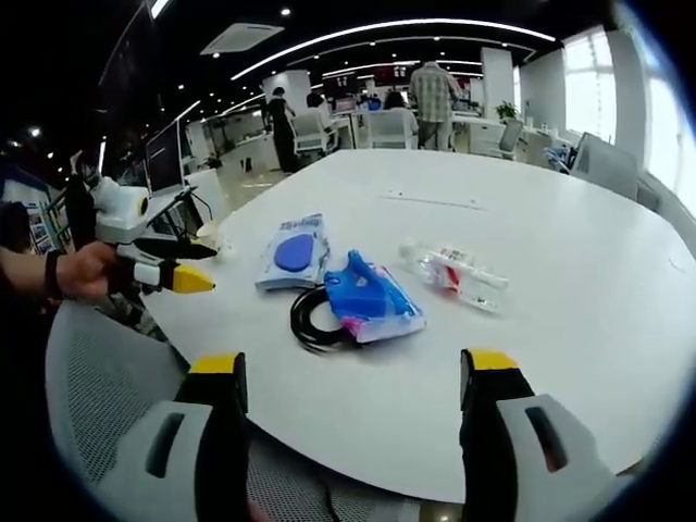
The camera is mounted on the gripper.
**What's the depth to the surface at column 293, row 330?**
28.3 cm.

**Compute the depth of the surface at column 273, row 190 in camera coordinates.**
Somewhere near 78.0 cm.

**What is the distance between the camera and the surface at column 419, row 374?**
I'd estimate 22.0 cm.

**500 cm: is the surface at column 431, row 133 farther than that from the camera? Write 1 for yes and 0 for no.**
0

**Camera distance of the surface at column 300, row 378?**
It's 23.5 cm away.

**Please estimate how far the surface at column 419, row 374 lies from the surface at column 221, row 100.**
I'd say 691.7 cm.

